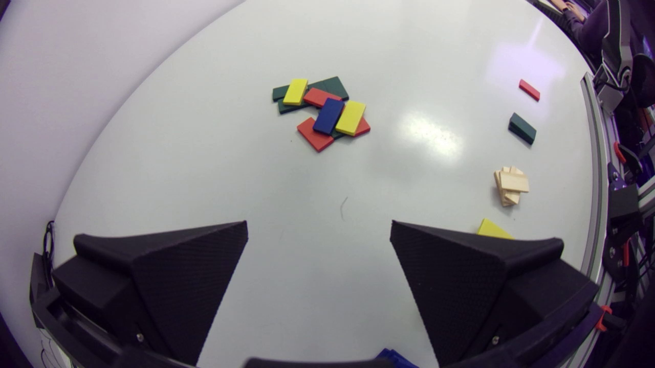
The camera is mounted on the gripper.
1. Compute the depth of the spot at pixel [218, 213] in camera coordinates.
Approximately 23.3cm.
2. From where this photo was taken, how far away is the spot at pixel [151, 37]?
Approximately 40.7cm.
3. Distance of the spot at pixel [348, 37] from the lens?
Approximately 33.8cm.
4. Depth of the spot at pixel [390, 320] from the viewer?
Approximately 16.1cm.
